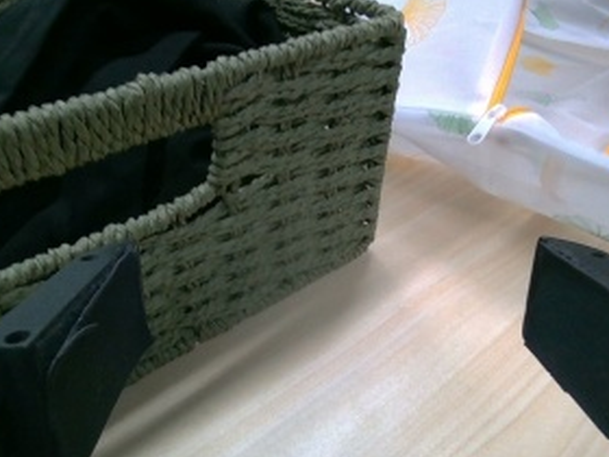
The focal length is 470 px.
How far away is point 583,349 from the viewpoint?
0.266 feet

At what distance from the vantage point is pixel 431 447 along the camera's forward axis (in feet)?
0.600

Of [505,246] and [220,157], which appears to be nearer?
[220,157]

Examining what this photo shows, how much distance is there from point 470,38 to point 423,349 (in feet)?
0.598

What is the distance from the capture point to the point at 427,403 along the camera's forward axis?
7.73 inches

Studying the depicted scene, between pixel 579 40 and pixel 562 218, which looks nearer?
pixel 562 218

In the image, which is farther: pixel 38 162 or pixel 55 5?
pixel 55 5

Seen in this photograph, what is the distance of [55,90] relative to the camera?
0.643 feet

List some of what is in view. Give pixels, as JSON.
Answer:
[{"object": "bag", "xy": [592, 83]}]

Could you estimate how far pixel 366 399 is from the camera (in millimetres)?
197

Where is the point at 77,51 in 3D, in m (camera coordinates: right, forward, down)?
(-0.098, 0.200, -0.076)

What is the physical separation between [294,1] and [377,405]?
0.186m

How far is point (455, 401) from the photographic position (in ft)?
0.650

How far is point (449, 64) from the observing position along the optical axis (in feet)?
0.911

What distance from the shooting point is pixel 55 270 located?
0.466ft

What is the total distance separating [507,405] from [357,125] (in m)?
0.133

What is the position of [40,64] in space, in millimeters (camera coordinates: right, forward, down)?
(-108, 189, -67)

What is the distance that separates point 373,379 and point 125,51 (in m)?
0.185
